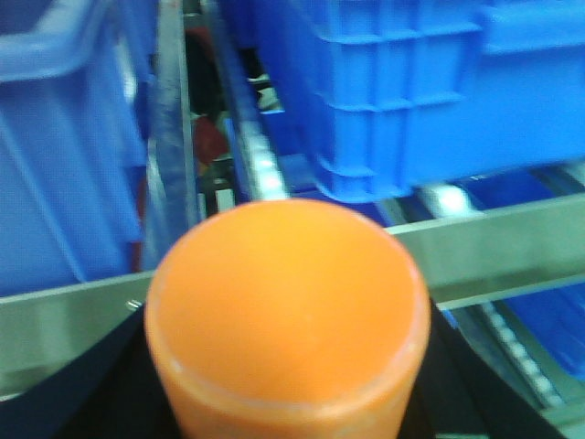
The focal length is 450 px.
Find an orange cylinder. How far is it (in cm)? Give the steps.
Location: (288, 303)
Edge pixels: (144, 319), (430, 319)
Apparent size = 430 − 144 = 286 px
True size ≈ 4.9 cm
Depth = focal length × true size / apparent size = 450 × 4.9 / 286 = 7.7 cm
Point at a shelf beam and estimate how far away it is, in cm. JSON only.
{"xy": [494, 238], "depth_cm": 33.6}
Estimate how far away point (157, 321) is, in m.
0.08
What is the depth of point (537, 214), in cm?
33.1
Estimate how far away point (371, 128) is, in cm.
33.5
